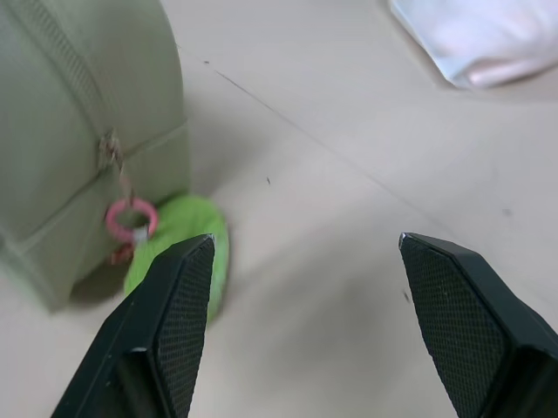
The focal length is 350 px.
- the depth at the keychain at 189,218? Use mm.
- Around 184 mm
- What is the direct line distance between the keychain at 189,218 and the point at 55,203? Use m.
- Around 0.070 m
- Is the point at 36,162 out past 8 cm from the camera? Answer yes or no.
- Yes
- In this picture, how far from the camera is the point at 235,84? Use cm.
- Around 29.7 cm
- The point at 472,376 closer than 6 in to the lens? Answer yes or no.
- Yes
